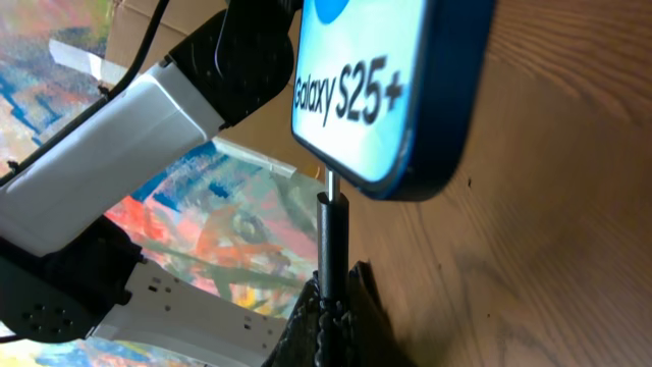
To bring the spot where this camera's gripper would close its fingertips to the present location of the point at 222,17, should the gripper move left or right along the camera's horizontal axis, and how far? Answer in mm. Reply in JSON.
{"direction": "left", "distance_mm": 58}

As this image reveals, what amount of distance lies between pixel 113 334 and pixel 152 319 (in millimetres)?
31

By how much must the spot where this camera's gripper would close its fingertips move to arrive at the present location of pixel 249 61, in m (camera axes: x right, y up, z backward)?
(-0.044, 0.108, -0.105)

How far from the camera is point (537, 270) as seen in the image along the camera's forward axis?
0.325 m

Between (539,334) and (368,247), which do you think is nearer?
(539,334)

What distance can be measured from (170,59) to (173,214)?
898 millimetres

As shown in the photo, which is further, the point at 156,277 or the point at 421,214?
the point at 421,214

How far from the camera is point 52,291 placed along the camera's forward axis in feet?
0.814

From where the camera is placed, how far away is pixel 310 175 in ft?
3.124

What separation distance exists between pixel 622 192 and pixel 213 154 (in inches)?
32.90

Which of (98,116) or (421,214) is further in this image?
(421,214)

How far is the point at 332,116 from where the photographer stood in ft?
0.199

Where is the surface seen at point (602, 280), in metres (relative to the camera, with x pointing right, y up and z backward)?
(0.233, -0.082, -0.273)

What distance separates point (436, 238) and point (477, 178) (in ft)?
0.326

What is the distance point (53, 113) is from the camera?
800 millimetres

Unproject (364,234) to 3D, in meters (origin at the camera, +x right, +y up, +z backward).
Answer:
(0.082, -0.106, -0.663)

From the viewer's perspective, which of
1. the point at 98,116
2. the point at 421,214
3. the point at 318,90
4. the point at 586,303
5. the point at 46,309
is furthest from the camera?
the point at 421,214

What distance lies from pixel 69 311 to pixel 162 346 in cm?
8.6

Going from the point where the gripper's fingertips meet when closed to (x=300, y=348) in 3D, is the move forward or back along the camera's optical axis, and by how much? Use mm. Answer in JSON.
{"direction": "back", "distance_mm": 31}

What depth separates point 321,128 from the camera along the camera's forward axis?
6.8cm

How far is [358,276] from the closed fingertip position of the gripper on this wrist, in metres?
0.510

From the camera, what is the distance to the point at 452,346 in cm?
38.2

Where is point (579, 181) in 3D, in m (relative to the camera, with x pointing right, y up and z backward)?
(0.250, 0.000, -0.319)

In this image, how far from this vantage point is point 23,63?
739 mm

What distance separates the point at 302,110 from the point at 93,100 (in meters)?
0.907

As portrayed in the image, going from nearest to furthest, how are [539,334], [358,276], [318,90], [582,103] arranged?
[318,90]
[539,334]
[582,103]
[358,276]

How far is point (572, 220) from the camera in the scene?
1.025 ft
